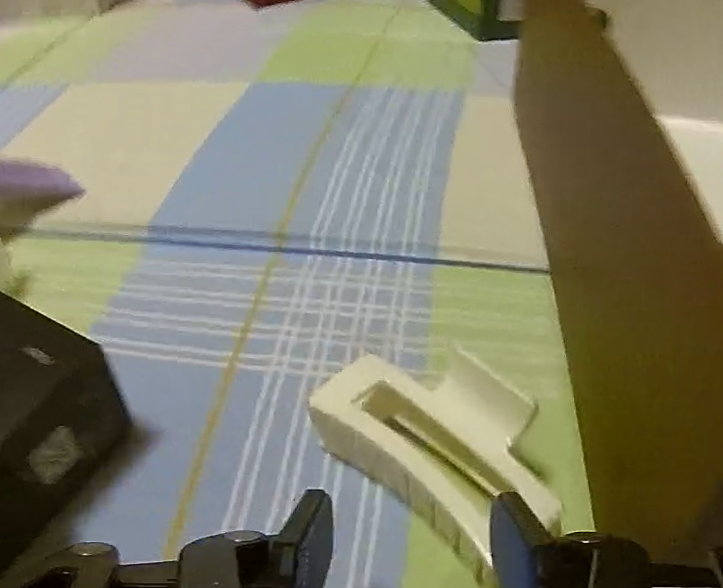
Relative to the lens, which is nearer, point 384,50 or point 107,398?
point 107,398

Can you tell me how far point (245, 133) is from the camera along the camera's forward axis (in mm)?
398

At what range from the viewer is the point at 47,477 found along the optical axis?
0.648 ft

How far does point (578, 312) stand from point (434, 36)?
0.337 metres

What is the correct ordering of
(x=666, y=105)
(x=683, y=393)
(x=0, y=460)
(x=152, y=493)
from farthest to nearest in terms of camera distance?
(x=666, y=105) > (x=152, y=493) > (x=0, y=460) > (x=683, y=393)

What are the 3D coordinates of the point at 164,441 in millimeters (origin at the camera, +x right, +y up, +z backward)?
(-71, -52, -237)

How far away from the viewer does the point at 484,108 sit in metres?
0.420

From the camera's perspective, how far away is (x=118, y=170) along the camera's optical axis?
0.373 m

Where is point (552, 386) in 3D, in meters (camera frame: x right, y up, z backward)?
(0.073, -0.035, -0.255)

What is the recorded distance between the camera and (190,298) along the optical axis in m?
0.294

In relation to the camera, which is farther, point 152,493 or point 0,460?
point 152,493

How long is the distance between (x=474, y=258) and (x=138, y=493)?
7.02 inches

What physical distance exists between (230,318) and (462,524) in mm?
140

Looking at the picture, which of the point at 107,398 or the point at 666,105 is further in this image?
the point at 666,105

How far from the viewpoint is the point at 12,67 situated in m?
0.501

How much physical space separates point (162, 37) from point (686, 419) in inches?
20.14

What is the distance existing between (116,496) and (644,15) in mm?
378

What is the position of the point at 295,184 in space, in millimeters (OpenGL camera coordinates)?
(-35, 57, -356)

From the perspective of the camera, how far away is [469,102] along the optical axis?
425 millimetres

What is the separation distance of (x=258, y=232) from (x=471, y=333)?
115mm

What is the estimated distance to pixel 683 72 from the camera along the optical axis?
389mm

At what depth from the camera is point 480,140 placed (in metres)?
0.390

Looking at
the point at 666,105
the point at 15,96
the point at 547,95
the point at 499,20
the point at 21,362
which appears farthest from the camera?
the point at 499,20
